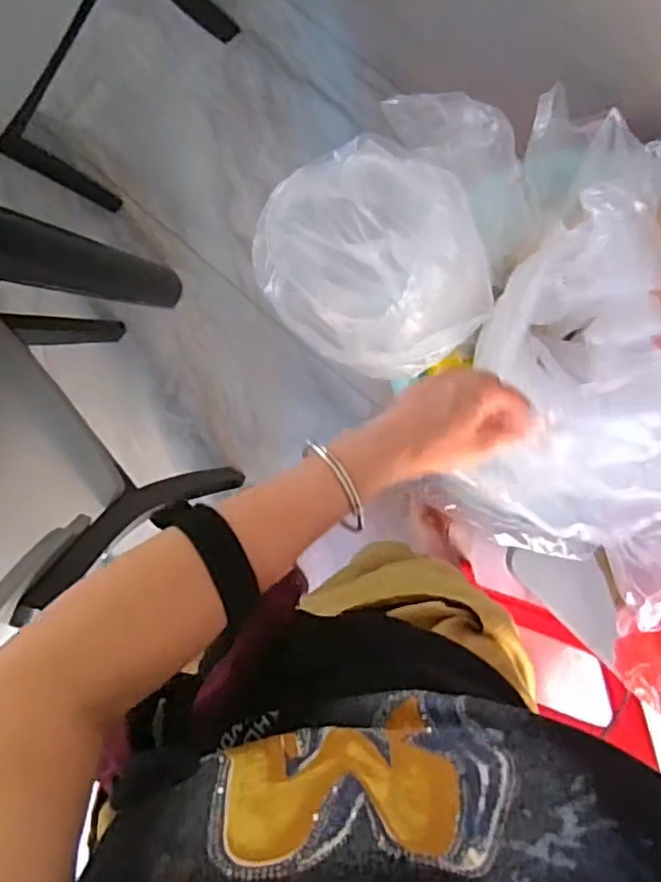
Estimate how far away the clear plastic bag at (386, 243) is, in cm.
58.2
